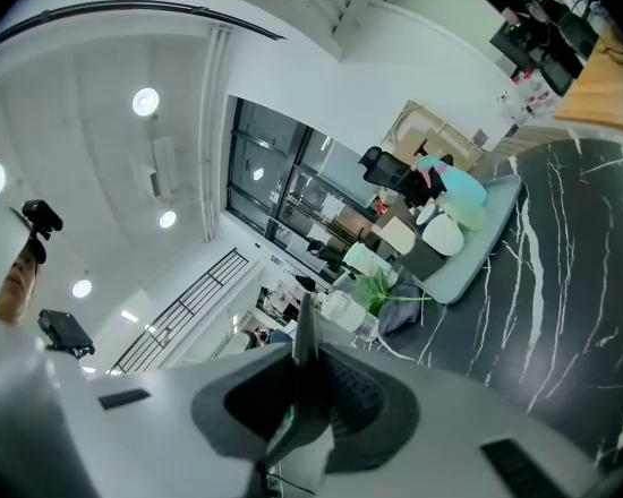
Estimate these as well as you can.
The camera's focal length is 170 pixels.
Where along the depth axis is the spot at pixel [179, 269], counting from the camera? Answer: The spot at pixel [179, 269] lies at roughly 441 centimetres from the camera.
Tell me how far into the scene the spot at pixel [193, 128] sits, measured from the camera. Answer: The image puts the spot at pixel [193, 128] at a depth of 304 centimetres.
How far does the spot at pixel [289, 252] lie from the point of view of this shot? Answer: The image puts the spot at pixel [289, 252] at a depth of 504 centimetres.
Along the viewing direction, how far away is the spot at pixel [346, 113]? Answer: The z-distance from the camera to the spot at pixel [346, 113] is 237 centimetres.
For this photo, is the spot at pixel [304, 242] or the spot at pixel [368, 232] closer to the camera? Answer: The spot at pixel [304, 242] and the spot at pixel [368, 232] differ in depth, and the closer of them is the spot at pixel [368, 232].
Estimate the distance from the camera to the spot at pixel [441, 235]. Answer: Measured from the camera, the spot at pixel [441, 235] is 35 centimetres away.
